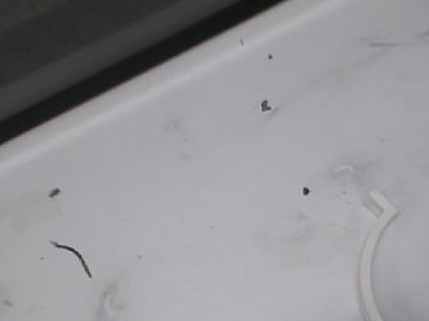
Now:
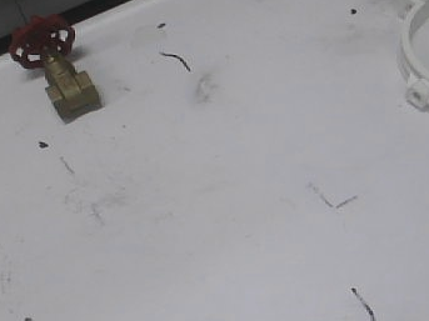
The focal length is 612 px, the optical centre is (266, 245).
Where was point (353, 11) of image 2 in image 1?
[305, 191]
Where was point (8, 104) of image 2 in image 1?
out of view
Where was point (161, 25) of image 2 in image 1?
[55, 192]
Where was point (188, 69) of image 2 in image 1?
[88, 273]
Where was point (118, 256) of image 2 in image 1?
out of view
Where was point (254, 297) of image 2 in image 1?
out of view
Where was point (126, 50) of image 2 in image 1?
[8, 233]
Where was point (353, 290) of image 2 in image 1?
out of view
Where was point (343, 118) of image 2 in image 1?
out of view
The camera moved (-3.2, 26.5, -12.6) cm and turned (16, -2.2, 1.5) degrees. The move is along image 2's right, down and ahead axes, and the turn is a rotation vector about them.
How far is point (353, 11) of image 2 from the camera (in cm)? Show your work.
In image 1: (305, 191)
Lens distortion: small
With the camera's turn undone = (305, 191) rotated by (-16, 2.2, -1.5) degrees = (330, 362)
Shift in y = 362 - 11 = 351 px
Pixels from centre = 362 - 245 = 117 px
Depth = (focal length * move down - pixels from centre * move ahead) / shift = (612 * 26.5 - 117 * (-12.6)) / 351 = (16218 - (-1474.2)) / 351 = 17692.2 / 351 = 50.4 cm
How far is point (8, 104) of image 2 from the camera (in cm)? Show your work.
In image 1: out of view, so can't triangulate
Estimated depth: about 48.4 cm
